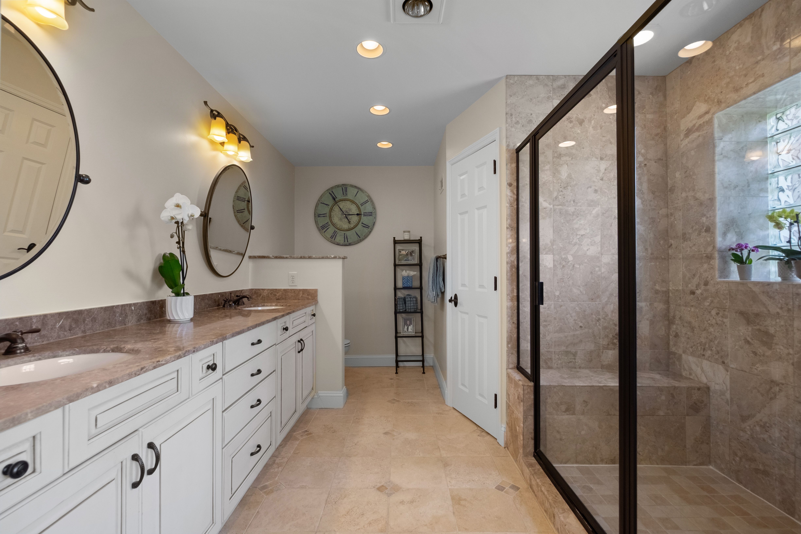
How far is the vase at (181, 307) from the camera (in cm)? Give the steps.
Edge pixels: (166, 308), (193, 308)
Real size ≈ 14.5 cm
Size in pixels = 193 - 166 = 27 px
Focal length ≈ 330 px
Distance from the camera = focal length · real size / size in pixels = 330 · 14.5 / 27 = 177.2 cm
